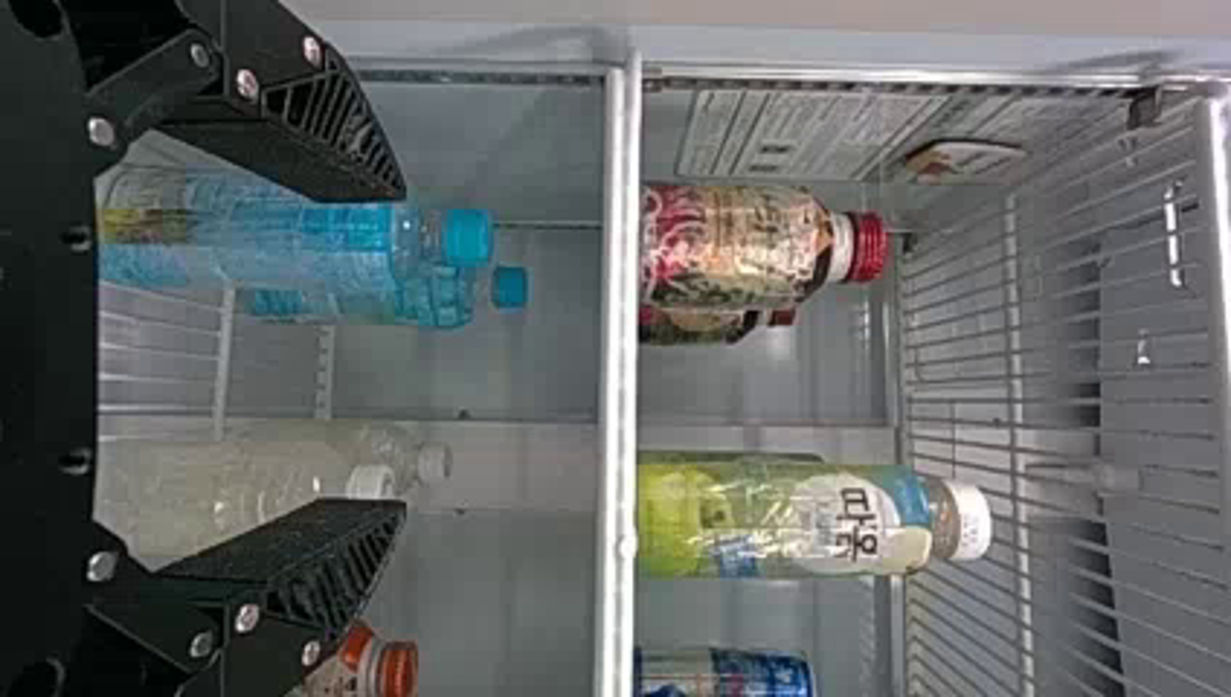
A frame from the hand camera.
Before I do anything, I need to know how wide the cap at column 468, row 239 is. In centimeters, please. 2.5 cm
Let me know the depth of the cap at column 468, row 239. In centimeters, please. 32.9 cm
